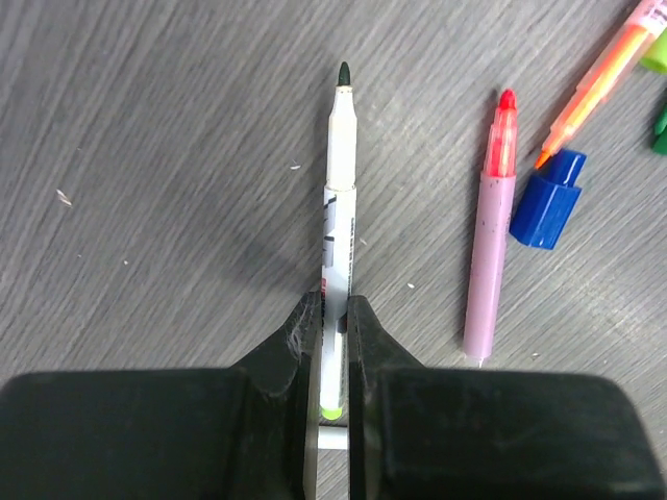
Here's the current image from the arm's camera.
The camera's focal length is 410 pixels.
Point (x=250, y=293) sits 15.3 cm from the camera.
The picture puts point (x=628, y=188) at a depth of 14.5 cm.
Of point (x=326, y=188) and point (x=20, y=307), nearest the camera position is point (x=326, y=188).
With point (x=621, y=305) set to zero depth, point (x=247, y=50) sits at -5.4 cm.
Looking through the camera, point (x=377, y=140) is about 13.0 cm away.
